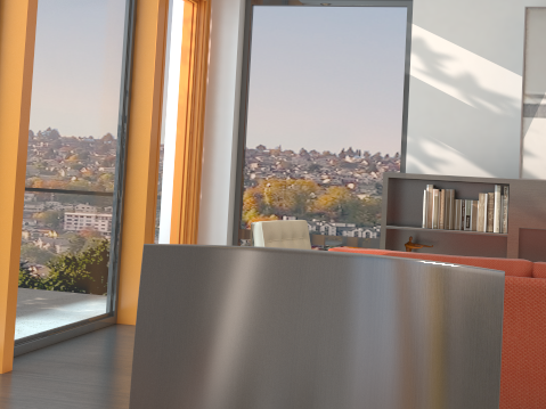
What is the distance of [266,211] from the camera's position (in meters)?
8.44

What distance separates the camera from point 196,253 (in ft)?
4.63

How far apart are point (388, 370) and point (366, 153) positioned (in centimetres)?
692

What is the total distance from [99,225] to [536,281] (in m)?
4.12

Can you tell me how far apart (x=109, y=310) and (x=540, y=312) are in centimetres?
436

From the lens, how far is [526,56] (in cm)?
768

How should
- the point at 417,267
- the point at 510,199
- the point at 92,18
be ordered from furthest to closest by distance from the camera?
the point at 510,199, the point at 92,18, the point at 417,267

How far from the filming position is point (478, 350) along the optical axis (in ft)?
4.23

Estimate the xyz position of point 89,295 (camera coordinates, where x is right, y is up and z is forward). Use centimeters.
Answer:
(-121, -60, 671)

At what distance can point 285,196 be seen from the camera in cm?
841

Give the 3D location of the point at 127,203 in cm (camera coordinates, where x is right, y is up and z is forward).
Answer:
(-103, 1, 711)

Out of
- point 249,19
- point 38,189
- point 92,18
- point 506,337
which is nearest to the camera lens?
point 506,337

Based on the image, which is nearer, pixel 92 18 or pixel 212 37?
pixel 92 18

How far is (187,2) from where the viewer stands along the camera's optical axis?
7.99m

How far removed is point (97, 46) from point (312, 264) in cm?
536

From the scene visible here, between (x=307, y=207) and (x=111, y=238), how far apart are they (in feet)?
6.44

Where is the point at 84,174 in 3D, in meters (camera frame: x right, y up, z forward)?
(-1.21, 0.19, 6.50)

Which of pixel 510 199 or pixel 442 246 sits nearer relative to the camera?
pixel 510 199

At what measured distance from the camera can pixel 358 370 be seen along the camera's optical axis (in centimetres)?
140

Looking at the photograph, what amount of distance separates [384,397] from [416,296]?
0.46 feet

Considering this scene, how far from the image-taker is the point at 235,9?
8.28 metres

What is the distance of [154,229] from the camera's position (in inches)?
287
